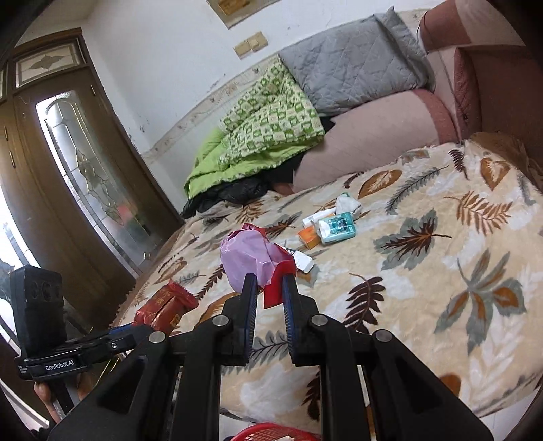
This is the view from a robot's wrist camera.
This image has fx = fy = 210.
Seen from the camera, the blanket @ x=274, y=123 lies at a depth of 72.7 cm.
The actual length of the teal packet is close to 8.4 cm.
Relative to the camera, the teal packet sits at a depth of 43.2 cm.
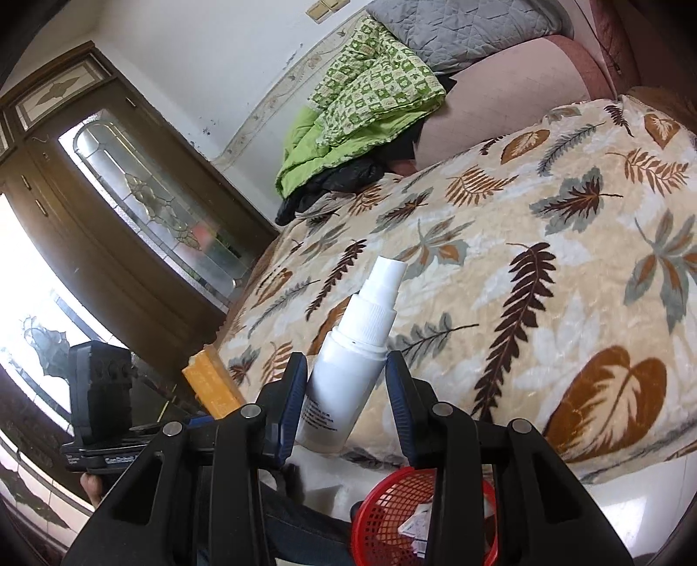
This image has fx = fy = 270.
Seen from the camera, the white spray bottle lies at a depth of 10.8 cm.
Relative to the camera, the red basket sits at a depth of 30.9 cm.
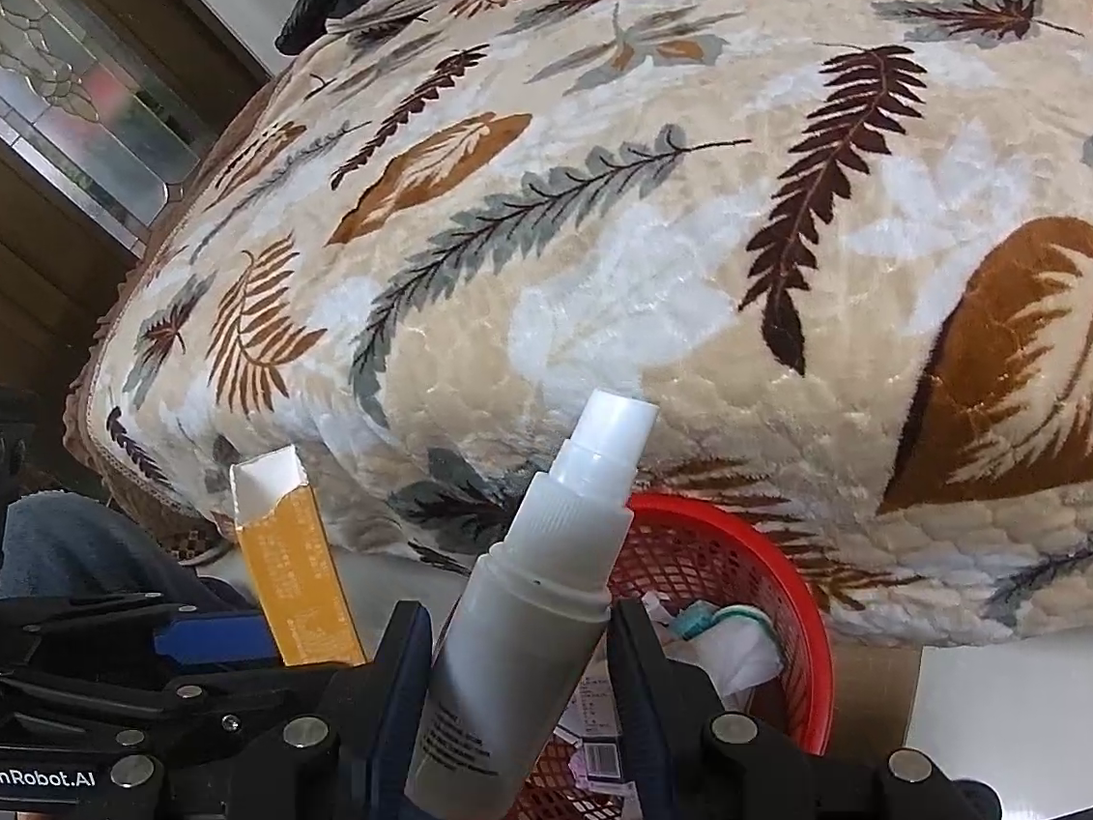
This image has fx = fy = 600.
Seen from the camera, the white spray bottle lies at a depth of 10.7 cm.
